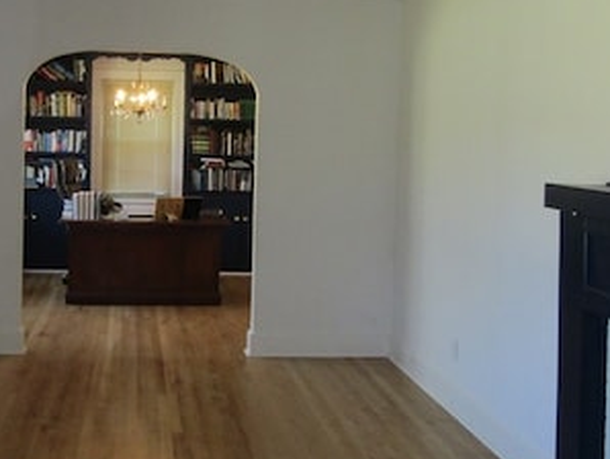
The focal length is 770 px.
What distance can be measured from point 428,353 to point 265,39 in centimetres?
225

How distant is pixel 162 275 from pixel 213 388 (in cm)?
234

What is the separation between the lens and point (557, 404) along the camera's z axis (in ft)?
10.5

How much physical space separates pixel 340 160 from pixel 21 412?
264 cm

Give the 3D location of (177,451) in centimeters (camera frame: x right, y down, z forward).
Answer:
(-62, 104, 372)

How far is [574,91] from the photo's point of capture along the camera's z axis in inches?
133

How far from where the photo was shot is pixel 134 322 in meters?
6.16

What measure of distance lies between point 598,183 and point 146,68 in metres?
6.19

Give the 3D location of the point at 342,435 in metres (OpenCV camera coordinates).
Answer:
(0.17, 1.03, 4.11)

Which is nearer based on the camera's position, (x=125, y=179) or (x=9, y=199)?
(x=9, y=199)

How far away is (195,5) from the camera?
5.02 meters

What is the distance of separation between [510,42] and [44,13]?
289 centimetres

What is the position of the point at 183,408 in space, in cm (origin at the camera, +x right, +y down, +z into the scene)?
(-68, 97, 429)

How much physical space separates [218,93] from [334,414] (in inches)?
199

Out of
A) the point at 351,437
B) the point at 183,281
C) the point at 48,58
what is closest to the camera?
the point at 351,437

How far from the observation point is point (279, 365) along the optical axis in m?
5.23

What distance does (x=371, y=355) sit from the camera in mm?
5553

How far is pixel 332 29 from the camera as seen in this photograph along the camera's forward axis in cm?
526

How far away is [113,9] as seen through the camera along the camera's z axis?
4.89 meters

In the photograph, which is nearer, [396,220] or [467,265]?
[467,265]

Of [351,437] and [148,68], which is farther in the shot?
[148,68]

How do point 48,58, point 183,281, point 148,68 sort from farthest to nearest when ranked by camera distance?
point 148,68
point 183,281
point 48,58

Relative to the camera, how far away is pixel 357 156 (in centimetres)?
542
